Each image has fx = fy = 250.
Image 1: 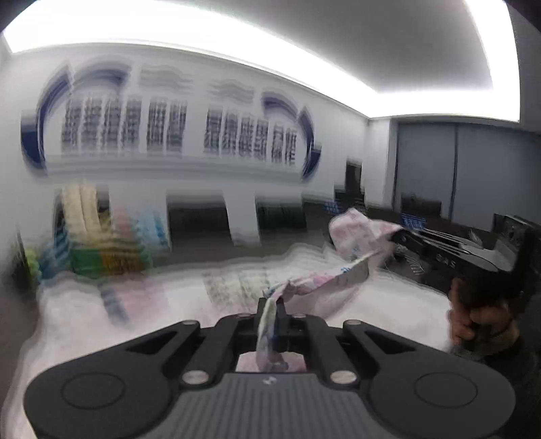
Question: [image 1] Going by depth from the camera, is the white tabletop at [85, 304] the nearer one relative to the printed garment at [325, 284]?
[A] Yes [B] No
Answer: [B]

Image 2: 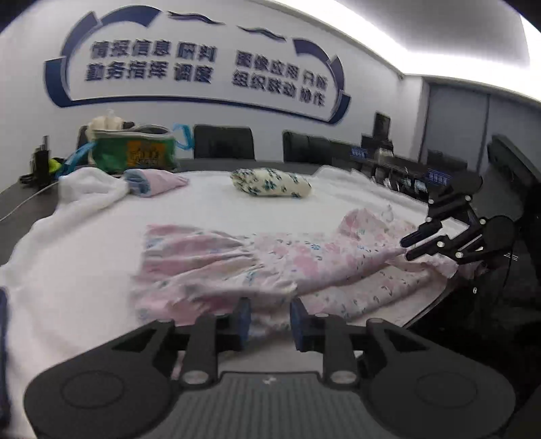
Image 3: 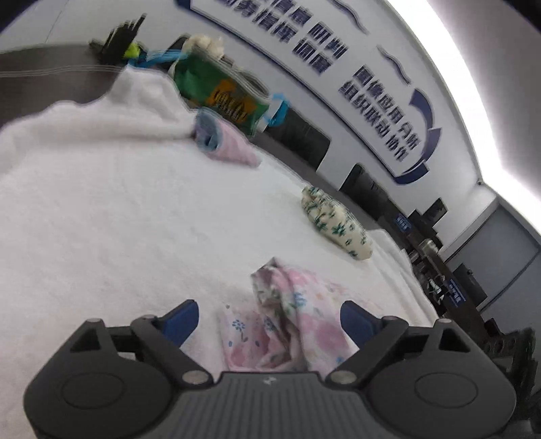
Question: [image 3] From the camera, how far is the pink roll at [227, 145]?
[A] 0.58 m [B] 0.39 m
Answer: [B]

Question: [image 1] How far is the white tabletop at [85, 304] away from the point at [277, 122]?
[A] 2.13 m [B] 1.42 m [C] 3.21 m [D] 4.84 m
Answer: [C]

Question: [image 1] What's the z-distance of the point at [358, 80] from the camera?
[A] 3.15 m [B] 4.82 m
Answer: [A]

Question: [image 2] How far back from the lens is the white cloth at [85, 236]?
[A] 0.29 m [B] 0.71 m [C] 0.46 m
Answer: [A]

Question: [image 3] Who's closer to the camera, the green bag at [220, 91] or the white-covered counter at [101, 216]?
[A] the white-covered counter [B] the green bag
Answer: [A]

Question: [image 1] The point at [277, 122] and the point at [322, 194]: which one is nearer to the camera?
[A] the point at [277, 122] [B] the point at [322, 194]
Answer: [A]

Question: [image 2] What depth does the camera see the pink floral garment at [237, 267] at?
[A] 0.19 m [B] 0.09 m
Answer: [A]

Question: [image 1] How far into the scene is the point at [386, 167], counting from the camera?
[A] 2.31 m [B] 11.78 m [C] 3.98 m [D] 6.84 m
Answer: [C]

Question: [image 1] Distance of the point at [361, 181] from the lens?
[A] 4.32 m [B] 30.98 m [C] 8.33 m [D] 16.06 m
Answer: [A]

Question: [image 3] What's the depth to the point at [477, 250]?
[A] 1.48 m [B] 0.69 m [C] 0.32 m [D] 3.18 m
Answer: [D]

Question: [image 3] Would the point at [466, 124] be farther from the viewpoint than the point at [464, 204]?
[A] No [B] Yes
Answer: [A]

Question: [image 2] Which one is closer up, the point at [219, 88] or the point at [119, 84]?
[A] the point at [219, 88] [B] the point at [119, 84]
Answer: [B]

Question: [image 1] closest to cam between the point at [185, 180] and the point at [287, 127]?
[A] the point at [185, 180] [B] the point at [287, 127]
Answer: [A]

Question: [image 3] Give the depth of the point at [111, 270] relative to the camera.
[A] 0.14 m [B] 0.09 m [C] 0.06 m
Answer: [A]

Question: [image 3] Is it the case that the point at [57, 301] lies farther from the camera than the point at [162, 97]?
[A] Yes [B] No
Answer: [B]

